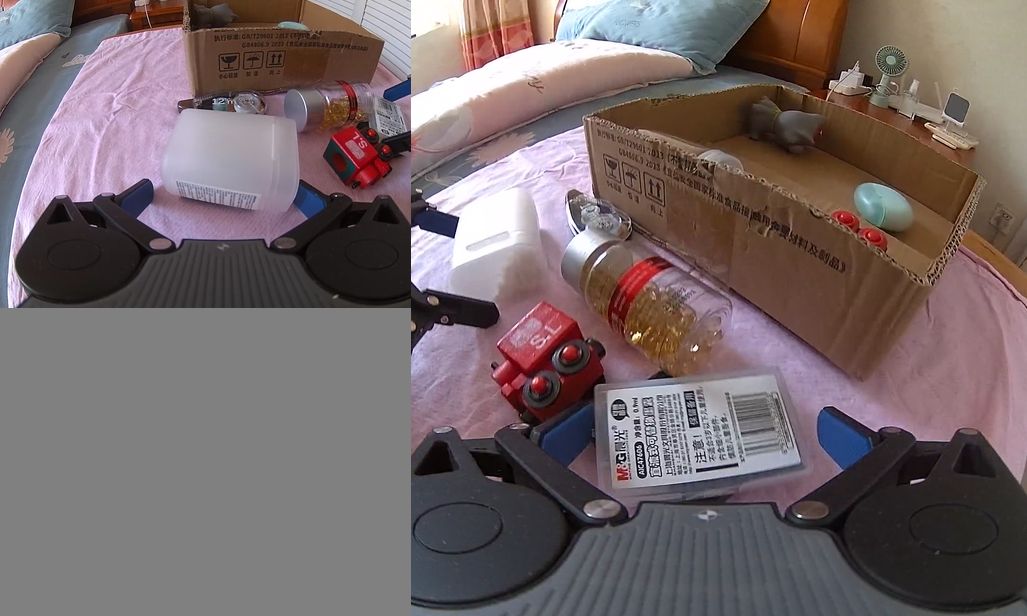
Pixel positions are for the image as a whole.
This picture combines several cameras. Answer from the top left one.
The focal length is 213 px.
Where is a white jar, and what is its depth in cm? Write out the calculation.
Location: (231, 159)
Opposite edges: (164, 149), (299, 167)
Size in the image = √((299 - 164)² + (167 - 149)²) = 136 px
Real size ≈ 8.2 cm
Distance from the camera = focal length × real size / size in the image = 213 × 8.2 / 136 = 12.8 cm
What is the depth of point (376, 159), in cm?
13.8
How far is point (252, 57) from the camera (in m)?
0.197
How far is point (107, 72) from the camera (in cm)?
27.8
